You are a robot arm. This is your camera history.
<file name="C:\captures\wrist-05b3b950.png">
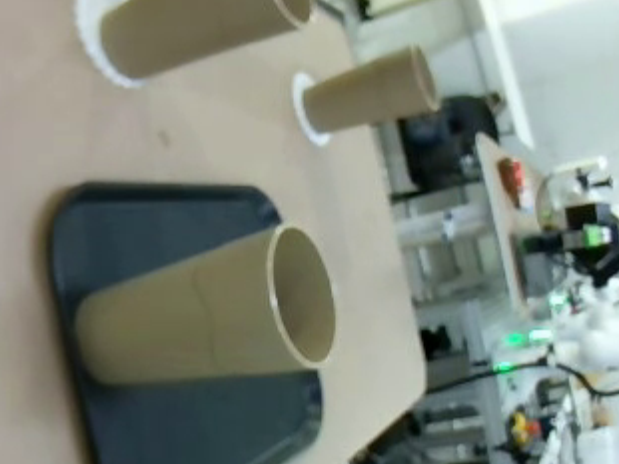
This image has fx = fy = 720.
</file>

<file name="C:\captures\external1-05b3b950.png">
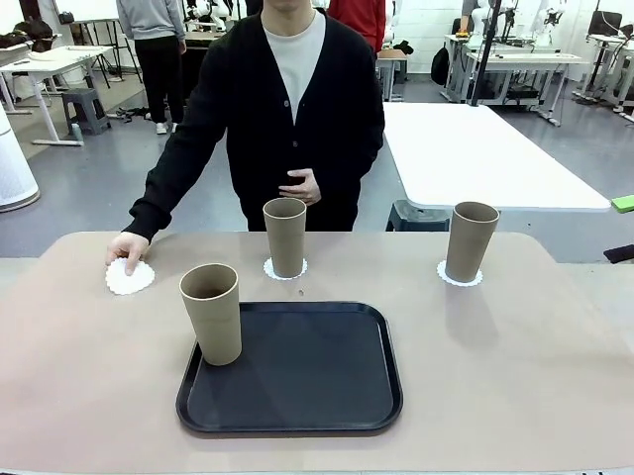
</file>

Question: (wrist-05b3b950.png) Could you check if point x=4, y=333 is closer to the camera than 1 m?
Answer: Yes

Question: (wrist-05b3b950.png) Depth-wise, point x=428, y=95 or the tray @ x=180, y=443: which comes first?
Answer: tray @ x=180, y=443

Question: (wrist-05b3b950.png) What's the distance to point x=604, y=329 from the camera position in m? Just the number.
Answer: 2.286

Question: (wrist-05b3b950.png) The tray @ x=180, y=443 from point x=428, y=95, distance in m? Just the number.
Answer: 0.543

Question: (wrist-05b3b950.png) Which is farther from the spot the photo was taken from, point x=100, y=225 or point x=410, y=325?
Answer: point x=410, y=325

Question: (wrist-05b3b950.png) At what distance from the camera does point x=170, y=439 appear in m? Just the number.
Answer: 0.521

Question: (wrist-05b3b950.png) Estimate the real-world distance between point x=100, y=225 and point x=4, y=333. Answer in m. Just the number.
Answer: 0.126

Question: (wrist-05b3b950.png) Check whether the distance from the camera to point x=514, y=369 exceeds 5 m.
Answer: No

